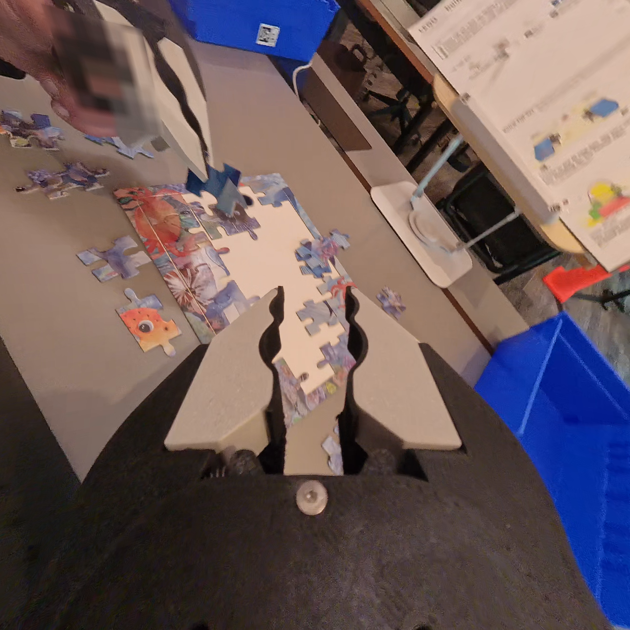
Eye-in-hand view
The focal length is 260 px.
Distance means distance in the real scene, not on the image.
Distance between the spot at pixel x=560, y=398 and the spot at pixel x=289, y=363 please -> 49.1 cm
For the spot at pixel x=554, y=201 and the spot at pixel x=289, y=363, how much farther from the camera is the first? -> 5.0 cm
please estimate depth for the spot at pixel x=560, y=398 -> 45.6 cm
